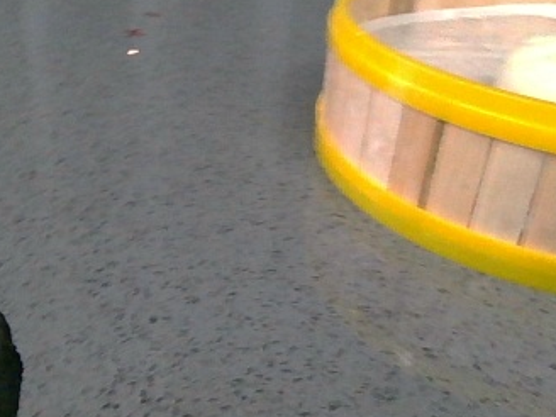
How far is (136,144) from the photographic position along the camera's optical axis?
319mm

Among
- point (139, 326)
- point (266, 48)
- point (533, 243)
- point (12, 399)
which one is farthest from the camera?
point (266, 48)

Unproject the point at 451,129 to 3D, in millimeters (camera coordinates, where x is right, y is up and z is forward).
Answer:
(59, 27, 237)

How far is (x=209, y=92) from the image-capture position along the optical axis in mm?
383

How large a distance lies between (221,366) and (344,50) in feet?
0.458

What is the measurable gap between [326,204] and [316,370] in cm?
9.8

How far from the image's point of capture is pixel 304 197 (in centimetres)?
29.0

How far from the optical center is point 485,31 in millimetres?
399

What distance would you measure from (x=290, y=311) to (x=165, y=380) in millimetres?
51

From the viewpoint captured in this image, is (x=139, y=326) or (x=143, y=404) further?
(x=139, y=326)

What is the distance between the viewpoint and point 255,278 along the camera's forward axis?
238mm

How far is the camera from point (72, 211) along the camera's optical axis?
0.872 feet

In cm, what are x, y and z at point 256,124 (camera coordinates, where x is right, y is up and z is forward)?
(-1.1, 4.3, 35.1)

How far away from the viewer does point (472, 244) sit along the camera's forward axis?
0.248 metres

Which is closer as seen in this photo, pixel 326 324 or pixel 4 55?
pixel 326 324

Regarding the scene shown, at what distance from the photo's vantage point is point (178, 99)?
0.373 meters

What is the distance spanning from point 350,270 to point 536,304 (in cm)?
6.5

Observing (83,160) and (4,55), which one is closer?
(83,160)

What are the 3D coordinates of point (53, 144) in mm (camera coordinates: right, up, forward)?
(-106, 30, 313)

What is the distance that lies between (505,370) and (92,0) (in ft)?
1.455

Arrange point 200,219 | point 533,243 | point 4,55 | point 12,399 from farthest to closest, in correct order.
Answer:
1. point 4,55
2. point 200,219
3. point 533,243
4. point 12,399

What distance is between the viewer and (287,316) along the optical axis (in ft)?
0.730

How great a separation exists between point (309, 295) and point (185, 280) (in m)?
0.043
